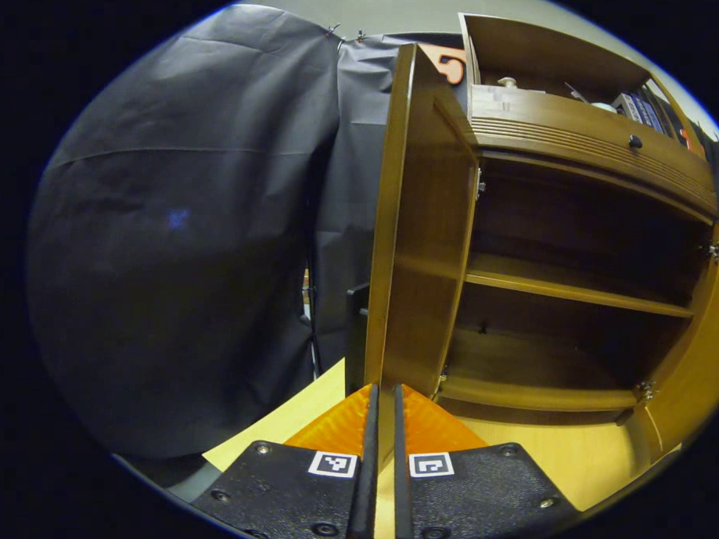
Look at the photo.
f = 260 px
How far away does the spot at [367, 195] sit from the point where this was shot, in cm? Just the number. 66.0
How far away does the spot at [233, 280] sit from the point where this was shot, in cm? Just the number. 48.0
How far away does the spot at [256, 140] sit from the point where this was shot, in cm? Just the number. 41.1
How far away does the spot at [266, 307] sit from the point where this was shot, in cm? Just the number. 60.9
How far away does the spot at [534, 124] sit from the point where this was shot, in cm? Just the number. 22.4
How far away does the spot at [219, 193] sit from the point where this was shot, in cm? Just the number. 38.5
